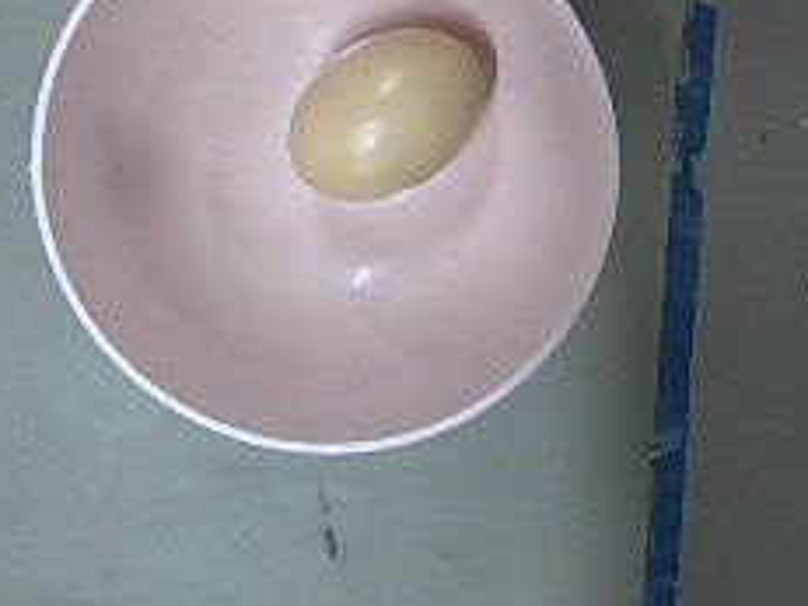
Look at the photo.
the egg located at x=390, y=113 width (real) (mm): 59
